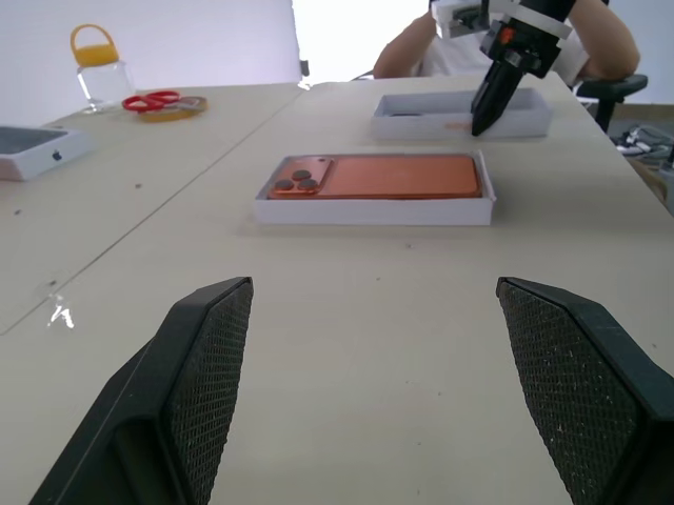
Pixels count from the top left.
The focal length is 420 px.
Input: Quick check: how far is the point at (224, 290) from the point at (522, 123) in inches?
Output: 16.4 inches.
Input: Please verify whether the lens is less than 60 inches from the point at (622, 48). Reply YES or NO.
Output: YES.
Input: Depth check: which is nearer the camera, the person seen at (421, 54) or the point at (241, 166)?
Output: The point at (241, 166).
